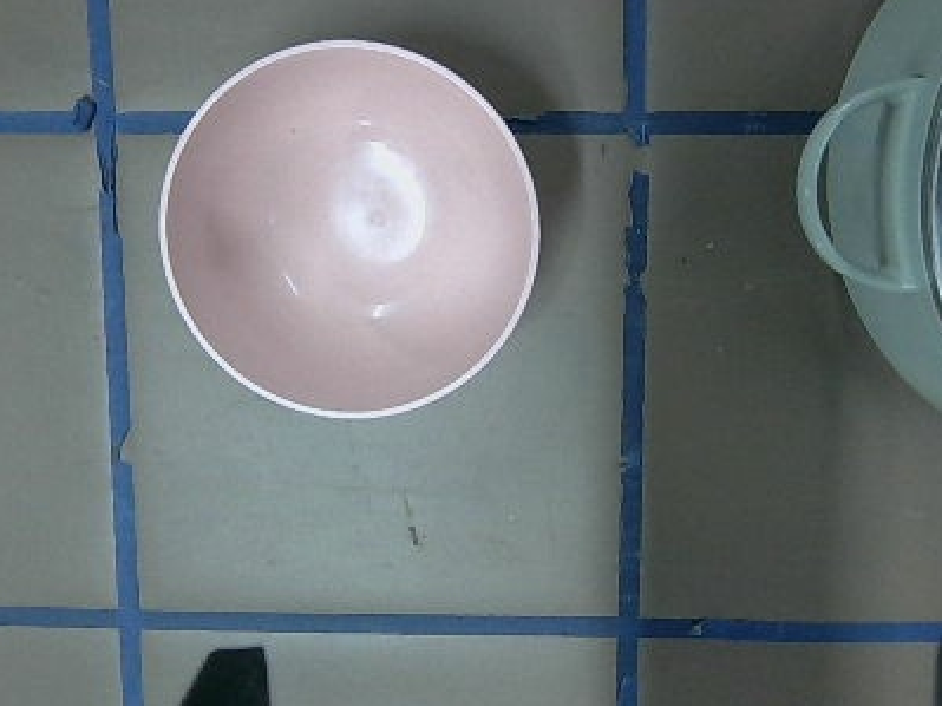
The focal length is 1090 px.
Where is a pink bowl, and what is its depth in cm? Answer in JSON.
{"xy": [348, 227], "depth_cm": 48.7}
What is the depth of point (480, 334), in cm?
44.6
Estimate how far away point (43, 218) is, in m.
0.498
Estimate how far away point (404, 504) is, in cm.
51.3
